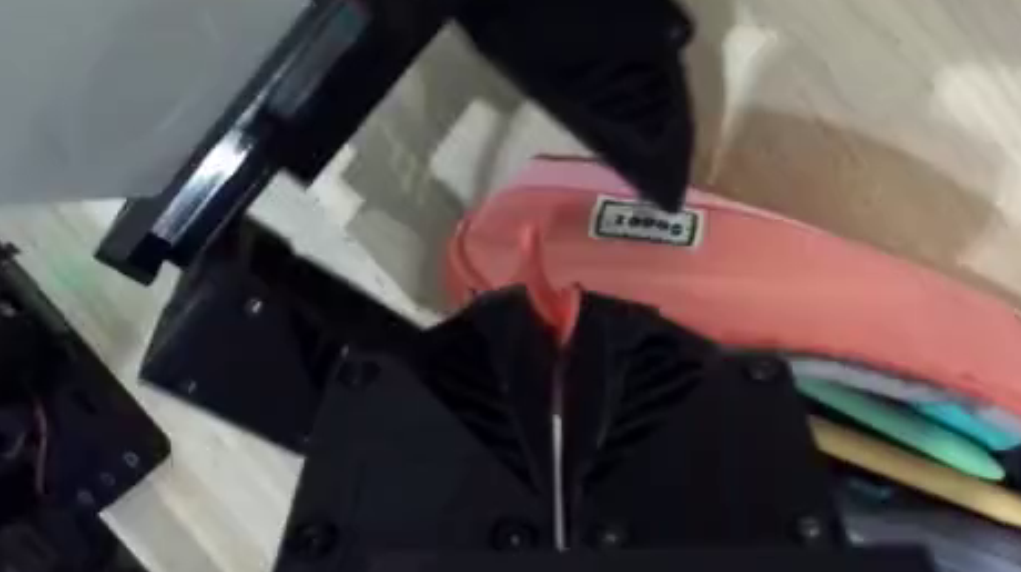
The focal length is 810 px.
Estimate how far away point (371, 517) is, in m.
0.113
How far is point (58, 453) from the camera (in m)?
0.394
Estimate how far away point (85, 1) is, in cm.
12.7
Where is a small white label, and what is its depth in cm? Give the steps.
Location: (629, 220)
Edges: (593, 216), (702, 227)
Size in pixels = √((702 - 593)² + (227 - 216)²) = 110 px
Real size ≈ 3.6 cm
Depth = focal length · real size / size in pixels = 810 · 3.6 / 110 = 26.5 cm
